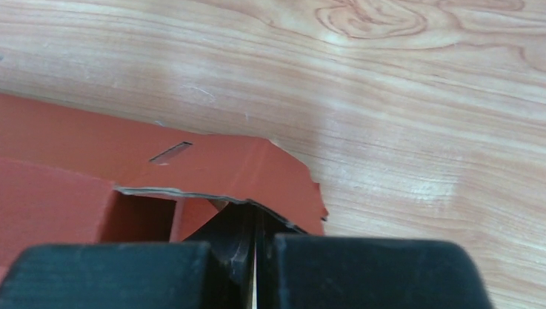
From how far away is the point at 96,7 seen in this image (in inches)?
5.45

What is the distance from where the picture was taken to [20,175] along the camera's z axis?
74 mm

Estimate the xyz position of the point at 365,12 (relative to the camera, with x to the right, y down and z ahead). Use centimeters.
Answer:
(3.9, -6.0, 13.6)

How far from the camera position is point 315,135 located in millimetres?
147

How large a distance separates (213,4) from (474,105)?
122 millimetres

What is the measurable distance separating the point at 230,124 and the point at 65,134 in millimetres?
67

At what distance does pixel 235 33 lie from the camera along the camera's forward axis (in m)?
0.139

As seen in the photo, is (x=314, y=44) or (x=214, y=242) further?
(x=314, y=44)

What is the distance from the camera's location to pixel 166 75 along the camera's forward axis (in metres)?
0.144

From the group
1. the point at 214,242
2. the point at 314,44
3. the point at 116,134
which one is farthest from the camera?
the point at 314,44

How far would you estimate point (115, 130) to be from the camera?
0.124m

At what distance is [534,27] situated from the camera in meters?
0.135

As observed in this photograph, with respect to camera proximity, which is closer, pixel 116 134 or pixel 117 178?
pixel 117 178

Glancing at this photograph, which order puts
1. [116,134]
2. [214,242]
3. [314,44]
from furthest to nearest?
[314,44] → [116,134] → [214,242]

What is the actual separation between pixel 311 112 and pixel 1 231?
0.116 m

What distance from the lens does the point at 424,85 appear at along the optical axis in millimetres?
141

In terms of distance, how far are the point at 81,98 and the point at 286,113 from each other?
9.8 centimetres

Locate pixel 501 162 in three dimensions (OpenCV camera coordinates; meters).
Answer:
(0.101, 0.004, 0.146)

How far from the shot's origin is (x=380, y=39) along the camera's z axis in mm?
138

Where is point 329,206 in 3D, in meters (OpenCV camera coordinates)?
(0.027, 0.025, 0.153)

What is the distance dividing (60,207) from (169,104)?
82 mm

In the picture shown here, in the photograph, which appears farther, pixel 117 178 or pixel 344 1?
pixel 344 1

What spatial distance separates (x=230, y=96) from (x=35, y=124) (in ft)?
0.253
